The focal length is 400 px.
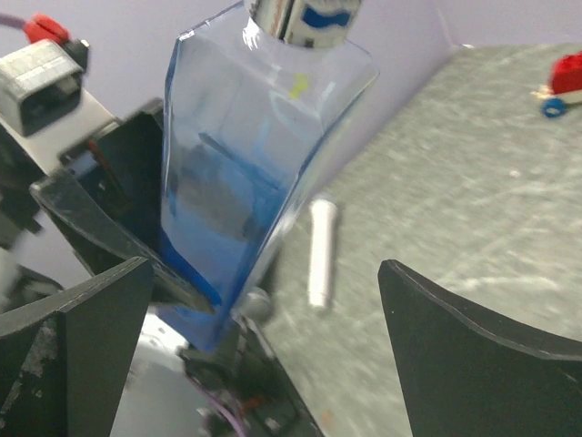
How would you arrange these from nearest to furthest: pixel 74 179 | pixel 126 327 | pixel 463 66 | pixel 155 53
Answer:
pixel 126 327 → pixel 74 179 → pixel 155 53 → pixel 463 66

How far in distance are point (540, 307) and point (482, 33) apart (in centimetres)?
60.7

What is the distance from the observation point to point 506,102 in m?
0.66

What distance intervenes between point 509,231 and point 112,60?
0.64m

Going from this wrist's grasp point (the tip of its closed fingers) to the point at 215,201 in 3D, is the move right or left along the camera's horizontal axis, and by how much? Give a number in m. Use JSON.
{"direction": "left", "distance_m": 0.027}

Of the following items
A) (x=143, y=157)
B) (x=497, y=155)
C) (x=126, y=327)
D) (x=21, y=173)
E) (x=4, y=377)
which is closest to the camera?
(x=4, y=377)

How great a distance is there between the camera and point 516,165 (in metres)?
0.57

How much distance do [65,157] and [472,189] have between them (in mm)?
542

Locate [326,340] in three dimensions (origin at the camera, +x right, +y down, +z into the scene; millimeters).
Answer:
(51, 178, 576)

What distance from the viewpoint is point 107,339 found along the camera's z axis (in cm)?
11.2

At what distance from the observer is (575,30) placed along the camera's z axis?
2.121 ft

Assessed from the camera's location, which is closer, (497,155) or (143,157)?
(143,157)

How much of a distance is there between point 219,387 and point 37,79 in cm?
43.5

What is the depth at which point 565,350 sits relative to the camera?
66 mm

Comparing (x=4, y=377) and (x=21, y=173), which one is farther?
(x=21, y=173)

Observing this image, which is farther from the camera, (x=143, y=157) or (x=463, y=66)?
(x=463, y=66)

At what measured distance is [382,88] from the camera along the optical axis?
0.86 metres

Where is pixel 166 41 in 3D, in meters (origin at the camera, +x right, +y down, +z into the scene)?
(-0.208, -0.296, 0.648)

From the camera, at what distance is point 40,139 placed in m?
0.23

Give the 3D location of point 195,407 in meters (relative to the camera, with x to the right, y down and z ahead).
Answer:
(-0.157, 0.309, 0.640)

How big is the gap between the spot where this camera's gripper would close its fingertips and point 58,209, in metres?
0.14

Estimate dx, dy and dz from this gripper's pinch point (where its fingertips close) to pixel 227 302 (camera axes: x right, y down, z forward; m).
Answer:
(-0.028, 0.033, 0.090)

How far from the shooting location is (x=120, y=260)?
9.14 inches

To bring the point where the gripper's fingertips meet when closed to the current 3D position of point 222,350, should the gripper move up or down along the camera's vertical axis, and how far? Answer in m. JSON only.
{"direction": "down", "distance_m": 0.153}

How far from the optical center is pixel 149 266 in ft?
0.49

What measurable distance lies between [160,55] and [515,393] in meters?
0.71

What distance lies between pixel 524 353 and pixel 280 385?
0.55 meters
